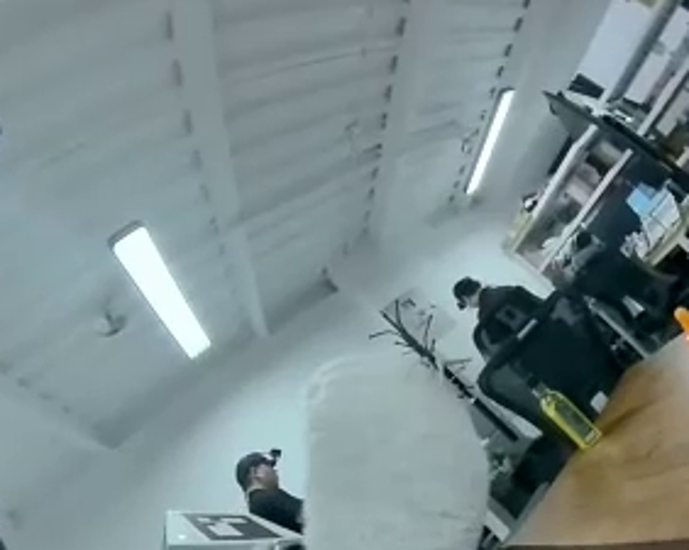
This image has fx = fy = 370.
the surface at (372,133)-the surface at (597,407) closer to camera: surface at (597,407)
the surface at (291,424) camera range (meters): 2.95
distance the surface at (291,424) to the surface at (367,130) (meters): 2.49
farther from viewpoint the surface at (54,460) vs the surface at (609,57): surface at (609,57)
extra camera distance the surface at (357,253) compared to the surface at (367,130) (meters): 1.03
line length the surface at (357,253) to the surface at (54,460) (meters): 3.40
